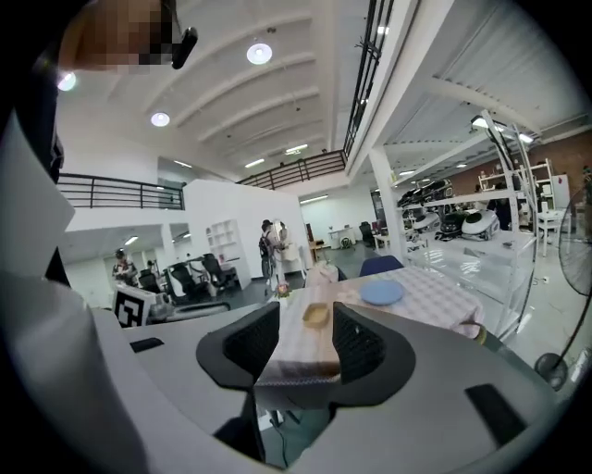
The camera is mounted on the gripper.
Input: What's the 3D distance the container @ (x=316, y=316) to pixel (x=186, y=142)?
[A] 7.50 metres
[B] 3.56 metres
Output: [A]
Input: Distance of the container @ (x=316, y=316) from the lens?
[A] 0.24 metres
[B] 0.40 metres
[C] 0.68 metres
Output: [C]
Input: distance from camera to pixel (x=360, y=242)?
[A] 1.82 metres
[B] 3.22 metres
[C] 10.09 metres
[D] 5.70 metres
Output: [D]
